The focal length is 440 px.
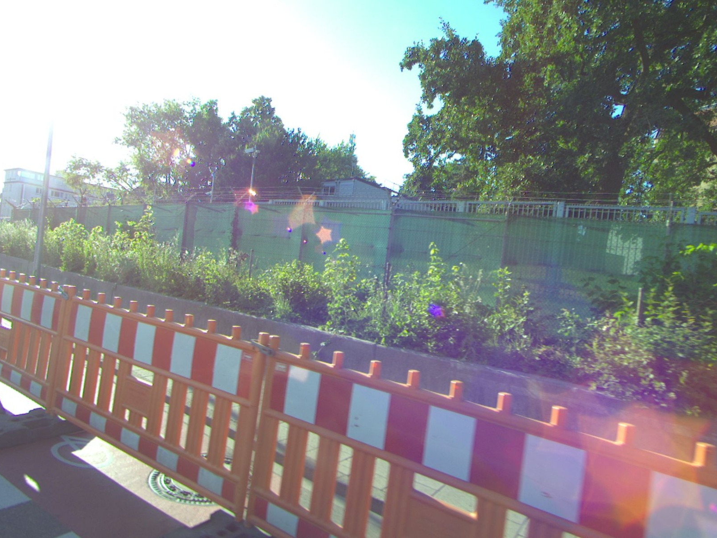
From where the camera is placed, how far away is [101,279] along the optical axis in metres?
10.0

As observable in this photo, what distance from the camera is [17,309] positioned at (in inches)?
162

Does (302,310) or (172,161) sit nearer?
(302,310)

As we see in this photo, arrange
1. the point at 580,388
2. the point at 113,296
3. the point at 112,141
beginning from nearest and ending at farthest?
the point at 580,388 → the point at 113,296 → the point at 112,141

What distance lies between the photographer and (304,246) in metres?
10.7

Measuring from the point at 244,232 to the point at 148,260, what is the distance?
327 cm

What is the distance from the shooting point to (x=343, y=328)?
5.98m

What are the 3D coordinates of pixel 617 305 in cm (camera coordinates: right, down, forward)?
(399, 55, 679)

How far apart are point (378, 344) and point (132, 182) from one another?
2287 inches

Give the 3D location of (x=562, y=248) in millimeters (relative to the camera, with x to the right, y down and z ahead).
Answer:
(3357, -318, 7296)

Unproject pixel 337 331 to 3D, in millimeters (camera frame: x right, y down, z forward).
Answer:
(-278, 797, 5777)

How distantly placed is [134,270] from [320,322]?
16.2 ft

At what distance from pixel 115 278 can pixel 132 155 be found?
5478cm

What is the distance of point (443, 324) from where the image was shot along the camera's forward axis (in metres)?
5.38

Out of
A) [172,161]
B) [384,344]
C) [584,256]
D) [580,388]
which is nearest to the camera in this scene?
[580,388]

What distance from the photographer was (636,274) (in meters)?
6.65

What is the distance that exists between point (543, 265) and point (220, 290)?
5.84m

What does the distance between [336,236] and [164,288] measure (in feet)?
12.3

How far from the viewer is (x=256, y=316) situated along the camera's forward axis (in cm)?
678

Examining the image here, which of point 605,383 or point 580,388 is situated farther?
point 580,388

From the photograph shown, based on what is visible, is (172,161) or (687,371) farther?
(172,161)

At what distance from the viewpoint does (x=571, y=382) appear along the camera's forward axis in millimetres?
4475

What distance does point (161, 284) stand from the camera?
27.7 ft
